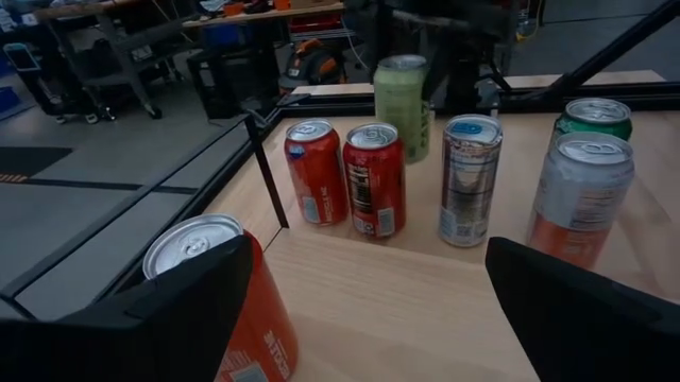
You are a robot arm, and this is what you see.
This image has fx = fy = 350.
> Scanning the photo from its left edge to its right, does the centre come after or before the green can at <593, 115>?
before
> With x increasing toward the image's left edge, which of the red Zero can at <374, 148> or the green can at <593, 115> has the larger x?
the red Zero can
> Tap the red Zero can at <374, 148> on its left side, camera view. Does the red Zero can at <374, 148> end up farther or closer, relative to the silver-and-orange can at <589, 168>?
closer
> If the gripper slid straight sideways into the silver-and-orange can at <589, 168>, which side of the silver-and-orange can at <589, 168>, as the camera sees it, would take the hit, right or left?
left
